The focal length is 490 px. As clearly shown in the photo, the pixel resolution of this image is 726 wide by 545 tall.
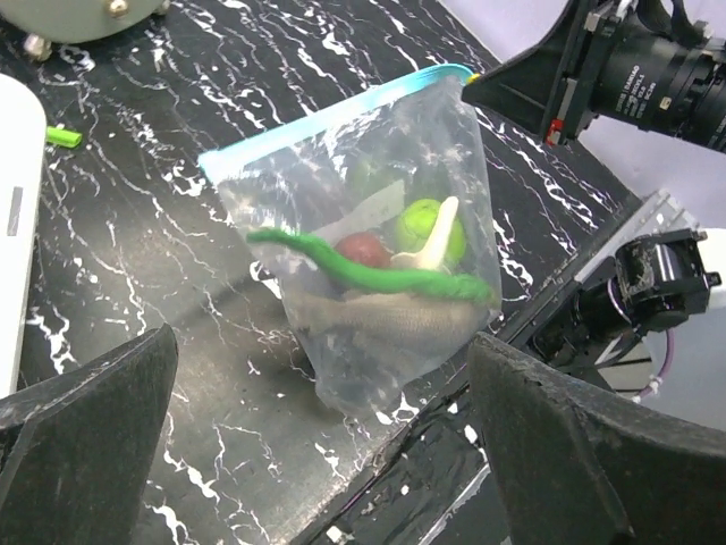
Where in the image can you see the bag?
[377,244]

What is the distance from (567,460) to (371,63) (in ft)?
2.153

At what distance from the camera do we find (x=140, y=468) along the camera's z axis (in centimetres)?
11.7

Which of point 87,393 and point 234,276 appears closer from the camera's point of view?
point 87,393

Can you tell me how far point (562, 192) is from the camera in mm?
686

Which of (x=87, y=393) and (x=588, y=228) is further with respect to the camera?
(x=588, y=228)

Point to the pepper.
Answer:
[364, 273]

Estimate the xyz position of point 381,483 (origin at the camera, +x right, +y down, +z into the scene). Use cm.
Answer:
(1.6, 18.7, 43.6)

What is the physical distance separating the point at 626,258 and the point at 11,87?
547 mm

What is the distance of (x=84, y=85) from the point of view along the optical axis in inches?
19.52

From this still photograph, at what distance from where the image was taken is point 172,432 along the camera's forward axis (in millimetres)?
390

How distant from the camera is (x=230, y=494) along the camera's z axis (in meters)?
0.387

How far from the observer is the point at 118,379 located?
105mm

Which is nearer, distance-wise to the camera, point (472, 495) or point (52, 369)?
point (52, 369)

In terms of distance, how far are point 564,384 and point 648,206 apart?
747mm

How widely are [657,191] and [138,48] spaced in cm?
73.9

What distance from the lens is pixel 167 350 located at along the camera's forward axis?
137 mm

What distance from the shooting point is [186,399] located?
405mm

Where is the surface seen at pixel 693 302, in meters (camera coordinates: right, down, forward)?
(0.307, 0.028, 0.476)
